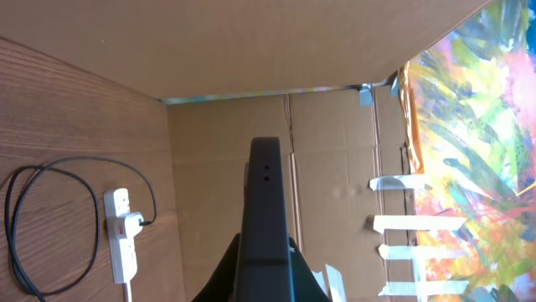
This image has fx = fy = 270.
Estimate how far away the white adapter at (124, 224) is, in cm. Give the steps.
Physical size ≈ 20.8 cm
Edges: (120, 188), (131, 278)
Size in the image = √((131 − 120)² + (278 − 188)²) = 91 px
Distance = focal length × physical size / size in the image = 270 × 20.8 / 91 = 61.7 cm
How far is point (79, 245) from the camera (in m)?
0.50
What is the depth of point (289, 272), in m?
0.07
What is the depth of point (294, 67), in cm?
65.5
